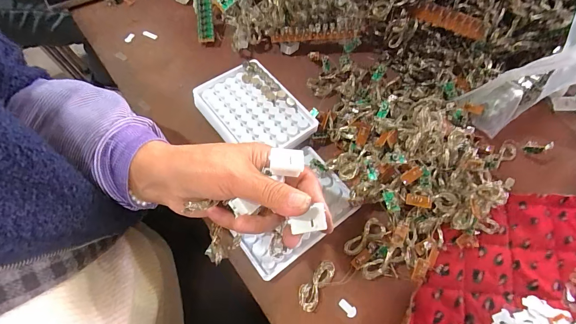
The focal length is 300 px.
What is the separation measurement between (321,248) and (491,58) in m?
0.317

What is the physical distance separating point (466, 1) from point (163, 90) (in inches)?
16.66

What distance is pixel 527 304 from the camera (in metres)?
0.289

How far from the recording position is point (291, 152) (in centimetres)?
24.6

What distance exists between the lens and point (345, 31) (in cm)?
42.7

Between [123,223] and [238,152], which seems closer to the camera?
[238,152]

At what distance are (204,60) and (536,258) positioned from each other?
1.525 feet

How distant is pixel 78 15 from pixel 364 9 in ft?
1.422

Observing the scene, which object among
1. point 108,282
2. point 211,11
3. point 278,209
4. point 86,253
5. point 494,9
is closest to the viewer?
point 278,209

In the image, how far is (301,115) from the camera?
0.363 m

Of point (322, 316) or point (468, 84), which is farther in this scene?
point (468, 84)

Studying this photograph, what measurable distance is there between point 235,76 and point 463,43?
12.29 inches

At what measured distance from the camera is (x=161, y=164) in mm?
242

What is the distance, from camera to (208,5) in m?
0.449

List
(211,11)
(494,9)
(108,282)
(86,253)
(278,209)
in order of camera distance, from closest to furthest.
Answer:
(278,209) → (86,253) → (108,282) → (494,9) → (211,11)

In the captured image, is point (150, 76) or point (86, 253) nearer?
point (86, 253)

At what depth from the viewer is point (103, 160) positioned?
9.86 inches

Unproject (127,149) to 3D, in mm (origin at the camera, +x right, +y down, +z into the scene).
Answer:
(-134, -11, 253)

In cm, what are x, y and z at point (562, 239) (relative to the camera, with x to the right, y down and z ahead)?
(29.1, 8.3, 32.1)

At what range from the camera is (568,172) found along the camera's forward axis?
14.49 inches

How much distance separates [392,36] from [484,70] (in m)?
0.123

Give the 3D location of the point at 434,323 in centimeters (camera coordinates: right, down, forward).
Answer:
(13.6, 15.0, 28.1)

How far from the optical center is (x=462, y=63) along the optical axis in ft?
1.284
